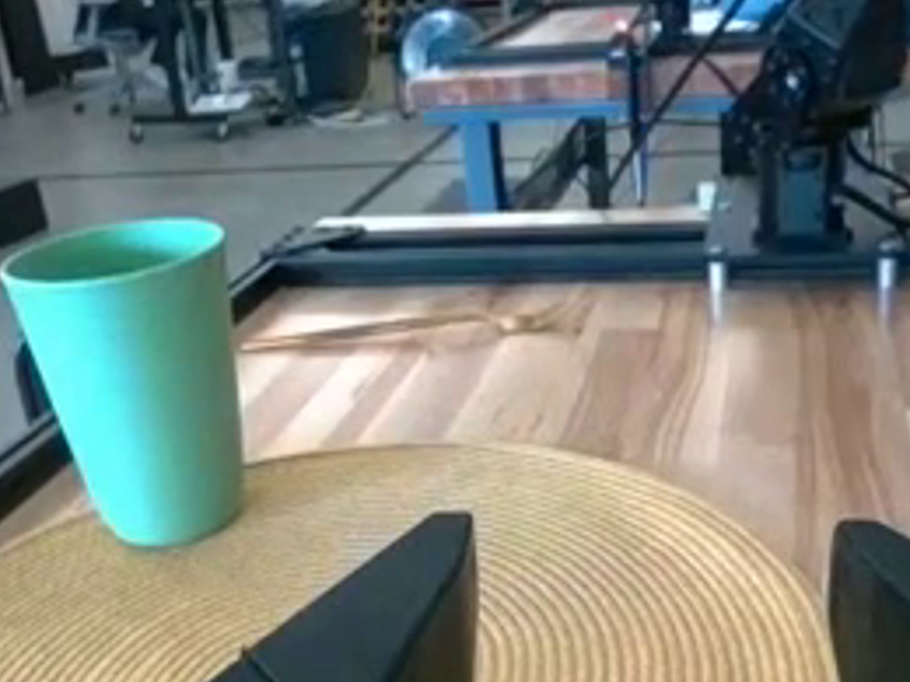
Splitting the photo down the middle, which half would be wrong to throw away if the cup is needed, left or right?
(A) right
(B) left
B
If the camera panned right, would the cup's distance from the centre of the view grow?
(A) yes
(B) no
A
